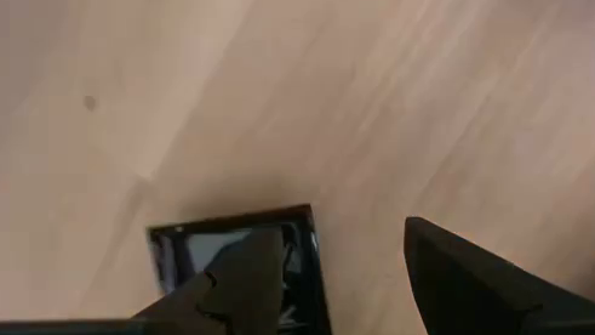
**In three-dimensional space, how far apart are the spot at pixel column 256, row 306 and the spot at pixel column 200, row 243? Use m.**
0.075 meters

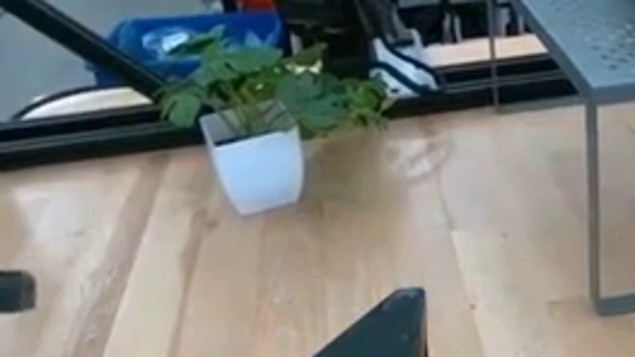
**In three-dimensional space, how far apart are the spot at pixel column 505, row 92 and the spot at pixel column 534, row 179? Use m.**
0.158 meters

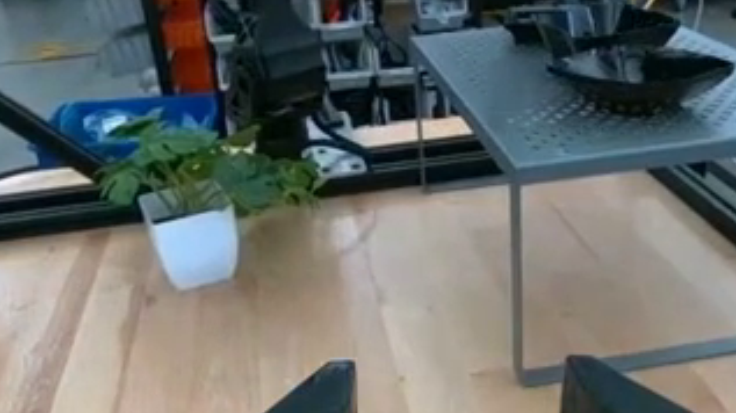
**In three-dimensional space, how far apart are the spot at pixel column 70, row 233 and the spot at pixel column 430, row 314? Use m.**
0.386 meters

